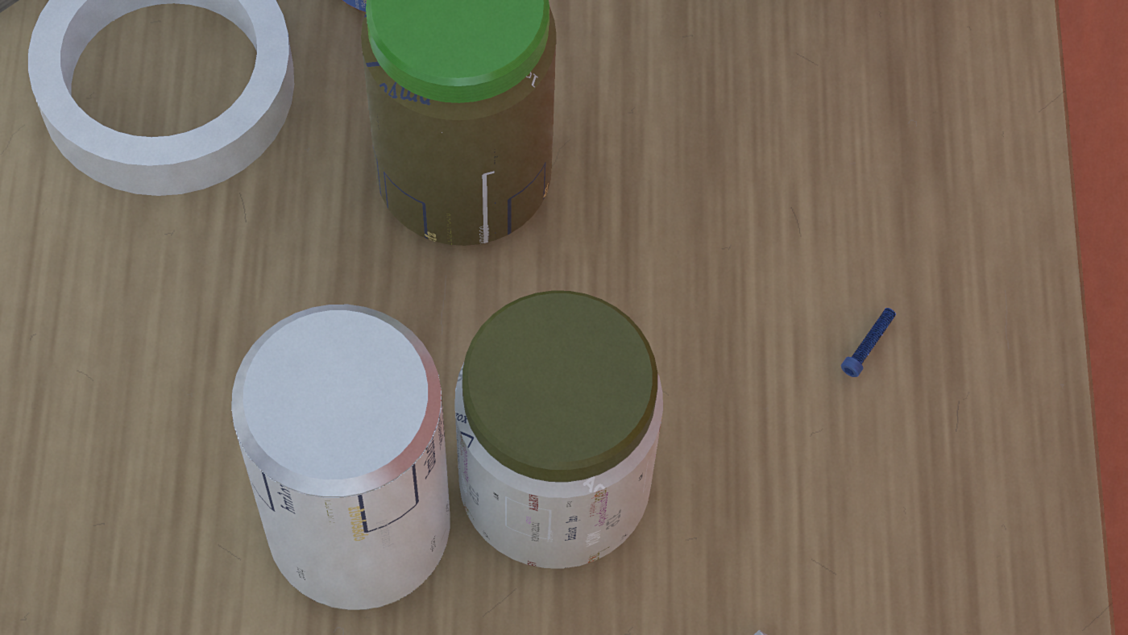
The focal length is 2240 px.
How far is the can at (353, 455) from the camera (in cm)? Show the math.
Actual span ≈ 6.2 cm
Endpoints: (248, 473), (444, 441)
Span in pixels = √((444 − 248)² + (473 − 441)²) = 199 px
Distance = focal length × actual span ÷ span in pixels = 2240 × 6.2 ÷ 199 = 69.8 cm
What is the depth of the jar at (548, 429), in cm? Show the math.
Actual span ≈ 6.8 cm
Endpoints: (456, 429), (659, 429)
Span in pixels = 659 − 456 = 203 px
Distance = focal length × actual span ÷ span in pixels = 2240 × 6.8 ÷ 203 = 75.0 cm
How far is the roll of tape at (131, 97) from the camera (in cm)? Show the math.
Actual span ≈ 9.8 cm
Endpoints: (35, 97), (292, 97)
Span in pixels = 292 − 35 = 257 px
Distance = focal length × actual span ÷ span in pixels = 2240 × 9.8 ÷ 257 = 85.4 cm
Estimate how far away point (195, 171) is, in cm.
85.7
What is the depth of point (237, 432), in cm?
70.0
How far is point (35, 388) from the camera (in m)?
0.83
